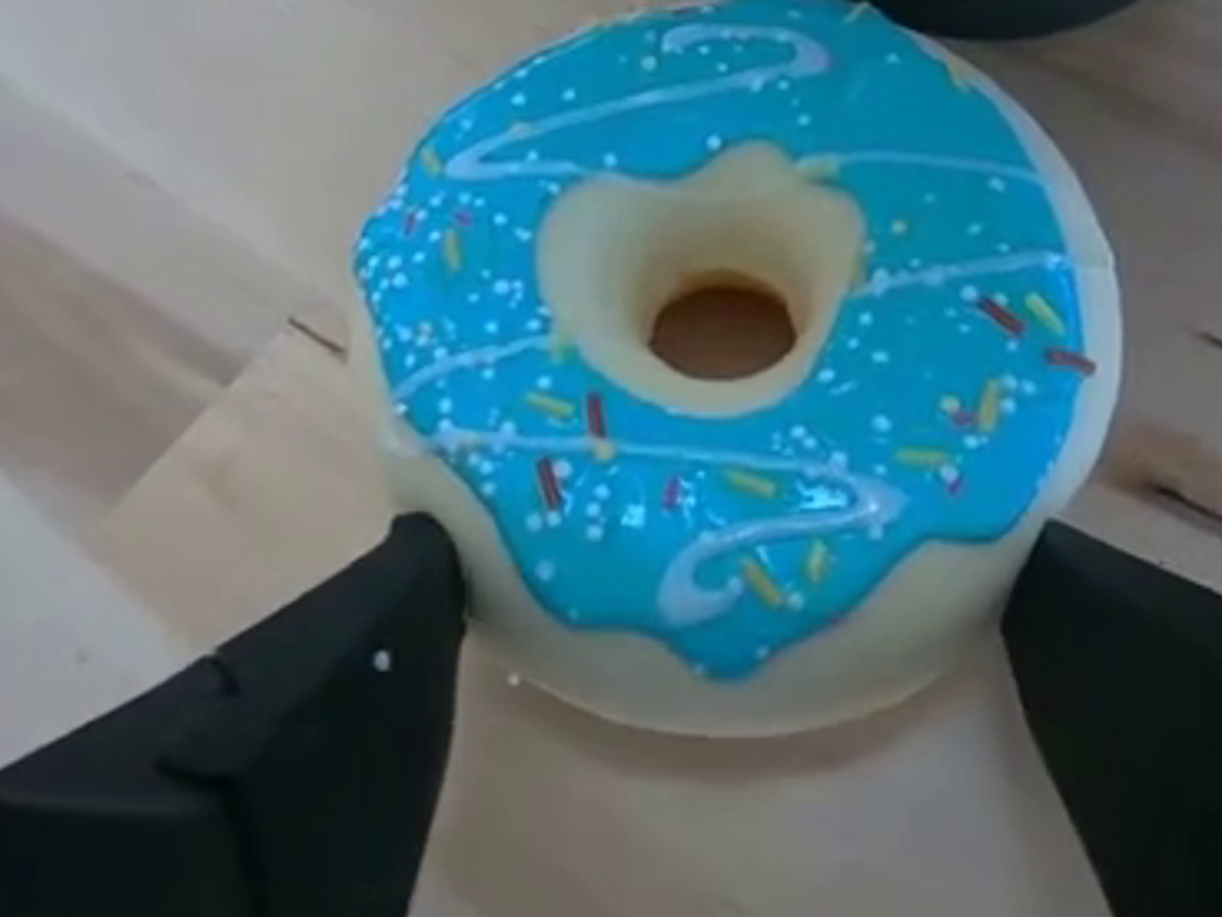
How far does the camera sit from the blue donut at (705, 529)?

9.4 cm.

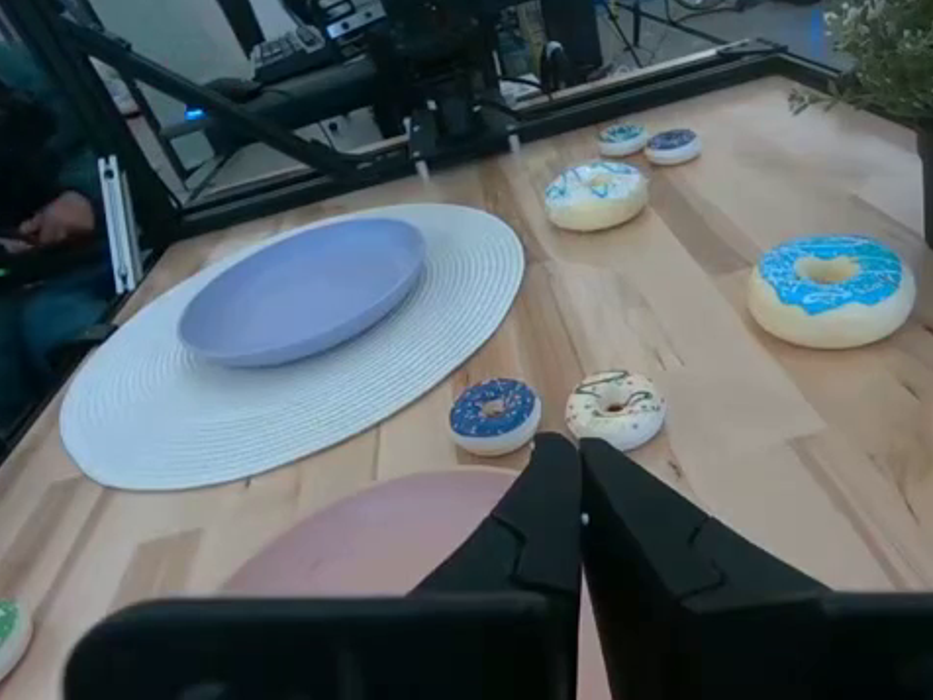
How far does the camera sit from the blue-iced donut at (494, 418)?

32.4 cm.

